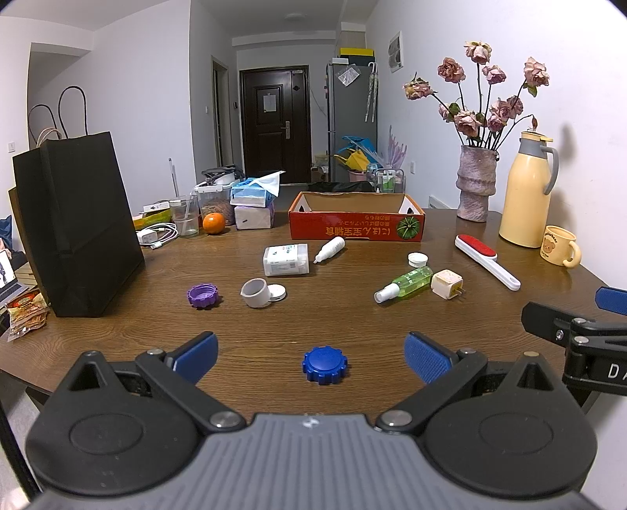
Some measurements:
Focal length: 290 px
I'm wondering how far the white box at column 285, row 259 is from the black paper bag at column 76, row 223.
a) 40.0 centimetres
b) 26.6 centimetres
a
Guess how far the white bottle at column 329, row 249 is from the lens.
a) 127.8 centimetres
b) 61.1 centimetres
b
How far is the black paper bag at column 76, row 223 from where the picture was taken?
a) 38.9 centimetres
b) 74.6 centimetres
a
How much more depth does the yellow jug at column 527, row 192 have than the blue cap at column 325, row 365?
a) 8.5 centimetres
b) 50.6 centimetres
c) 15.4 centimetres
d) 27.9 centimetres
d
the depth at the purple cap at column 202, row 295?
a) 71.4 centimetres
b) 48.2 centimetres
b
From where this photo was taken, how far away is the white cup at column 256, row 292?
a) 77.9 centimetres
b) 29.8 centimetres
c) 125.9 centimetres
d) 48.2 centimetres
d
